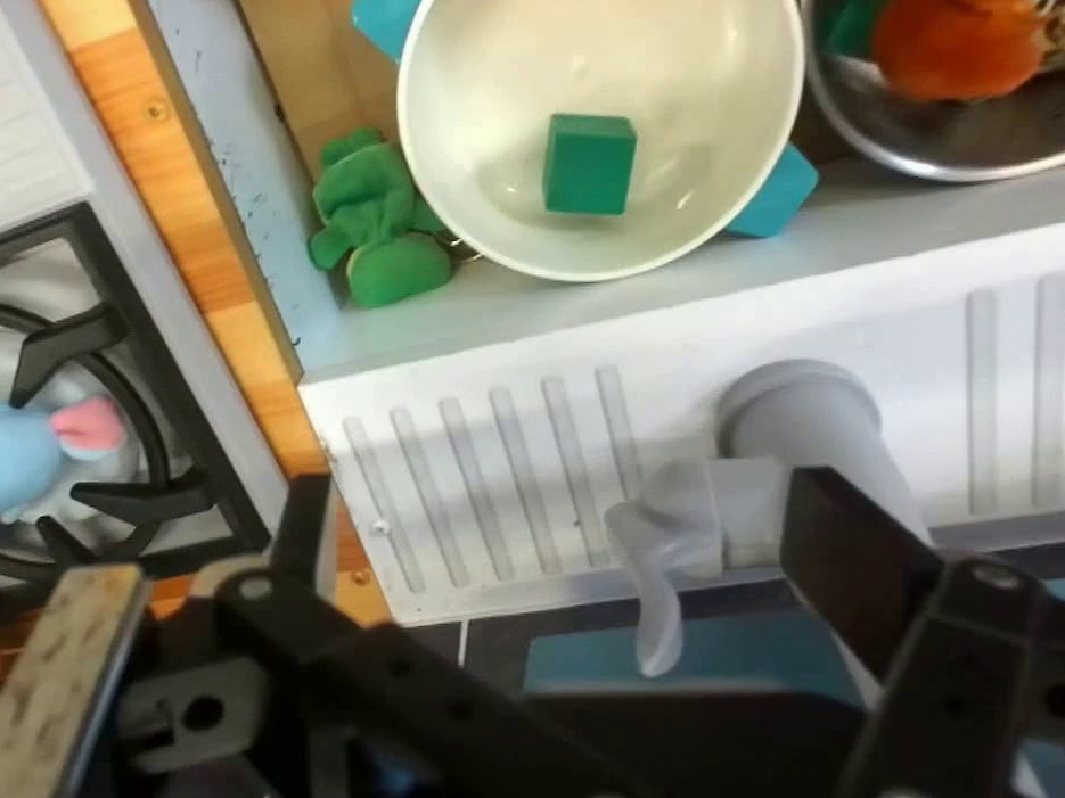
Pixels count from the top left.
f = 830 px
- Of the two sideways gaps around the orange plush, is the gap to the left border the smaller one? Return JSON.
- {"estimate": "no"}
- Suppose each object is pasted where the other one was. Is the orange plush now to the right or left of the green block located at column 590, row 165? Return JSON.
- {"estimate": "left"}
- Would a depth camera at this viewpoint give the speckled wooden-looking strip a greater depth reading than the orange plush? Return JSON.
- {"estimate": "no"}
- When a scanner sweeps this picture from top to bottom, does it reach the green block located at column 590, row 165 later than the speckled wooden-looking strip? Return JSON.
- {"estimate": "no"}
